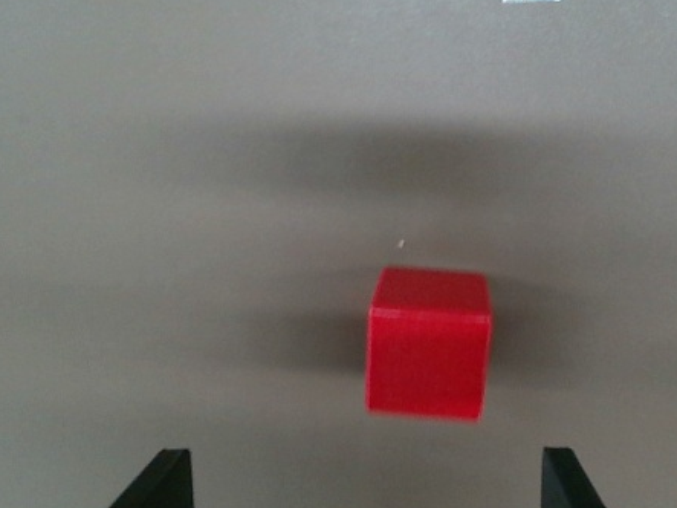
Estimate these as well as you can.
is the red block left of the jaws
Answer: No
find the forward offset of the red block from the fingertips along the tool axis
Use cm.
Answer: About 7.5 centimetres
